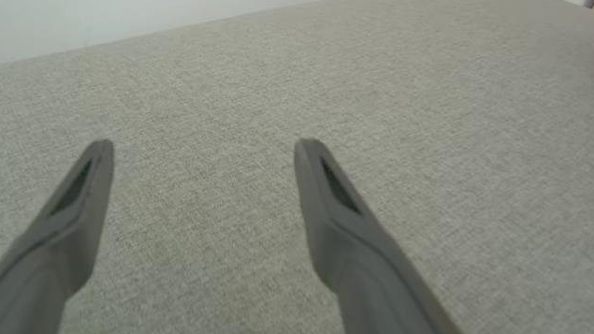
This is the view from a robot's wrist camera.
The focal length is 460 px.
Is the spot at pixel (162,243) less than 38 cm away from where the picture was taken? Yes
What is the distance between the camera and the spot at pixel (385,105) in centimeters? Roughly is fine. Roughly 27 cm
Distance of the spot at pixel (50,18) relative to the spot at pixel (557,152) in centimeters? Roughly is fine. Roughly 40 cm
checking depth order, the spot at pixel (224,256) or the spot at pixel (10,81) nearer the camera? The spot at pixel (224,256)
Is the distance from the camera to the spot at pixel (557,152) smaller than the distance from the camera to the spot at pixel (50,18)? Yes
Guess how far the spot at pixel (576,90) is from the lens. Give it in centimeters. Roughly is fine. Roughly 33 cm
